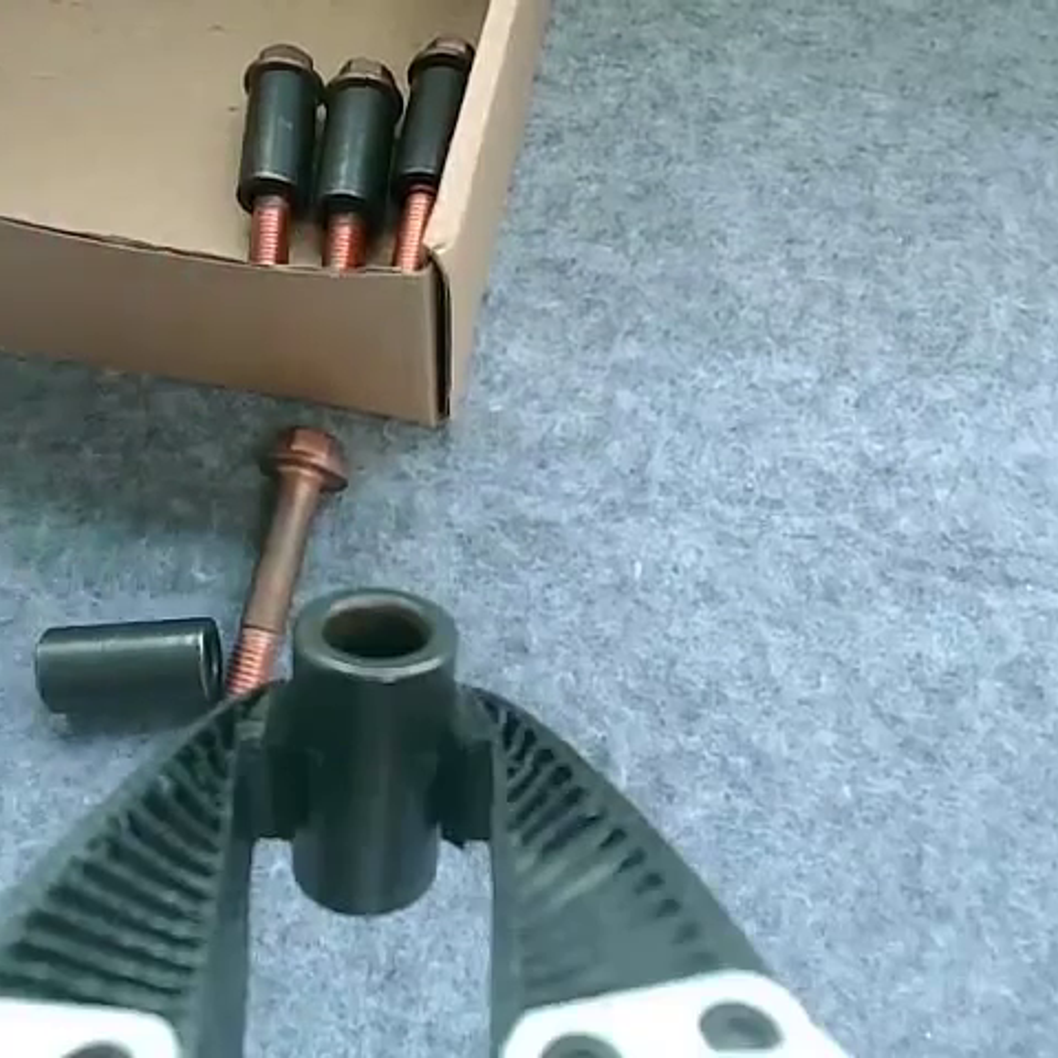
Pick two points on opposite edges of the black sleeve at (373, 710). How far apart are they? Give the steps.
Real span ~ 3.9 cm
Endpoints: (373, 589), (373, 915)
Span in pixels = 915 - 589 = 326 px
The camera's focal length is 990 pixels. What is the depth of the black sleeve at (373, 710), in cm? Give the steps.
Distance = focal length * real span / span in pixels = 990 * 3.9 / 326 = 11.8 cm
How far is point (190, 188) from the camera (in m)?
0.257
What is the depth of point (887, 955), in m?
0.197
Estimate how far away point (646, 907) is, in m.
0.088
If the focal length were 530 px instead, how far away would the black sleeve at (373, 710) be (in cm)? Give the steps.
Distance = focal length * real span / span in pixels = 530 * 3.9 / 326 = 6.3 cm
